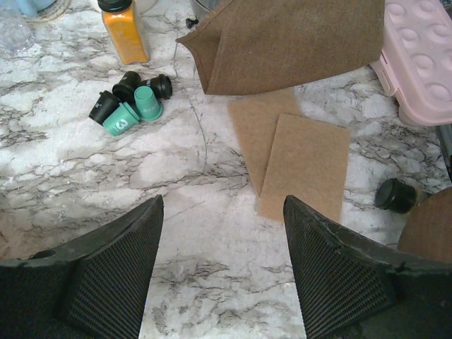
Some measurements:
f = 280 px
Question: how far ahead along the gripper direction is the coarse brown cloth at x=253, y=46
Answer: 27.7 cm.

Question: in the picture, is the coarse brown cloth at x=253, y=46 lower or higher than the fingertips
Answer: Higher.

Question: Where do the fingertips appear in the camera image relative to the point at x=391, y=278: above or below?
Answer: Above.

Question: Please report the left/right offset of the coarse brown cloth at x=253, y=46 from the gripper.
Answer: Right: 3.9 cm.

